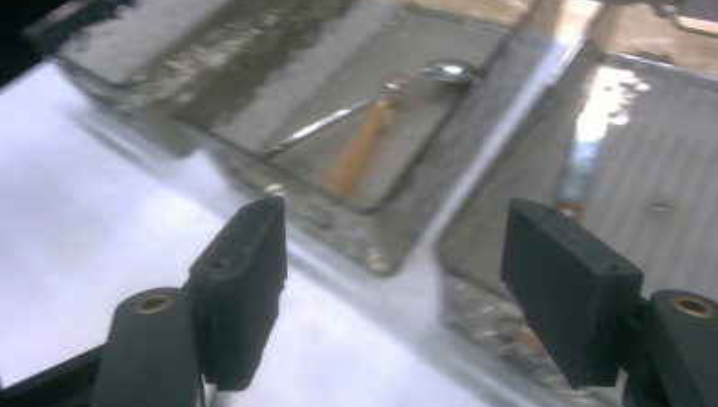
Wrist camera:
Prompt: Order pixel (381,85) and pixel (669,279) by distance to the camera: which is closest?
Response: Pixel (669,279).

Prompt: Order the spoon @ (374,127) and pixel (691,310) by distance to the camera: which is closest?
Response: Pixel (691,310).

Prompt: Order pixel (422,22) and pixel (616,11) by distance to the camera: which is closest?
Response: Pixel (616,11).

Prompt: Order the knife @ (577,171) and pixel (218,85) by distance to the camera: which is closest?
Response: The knife @ (577,171).

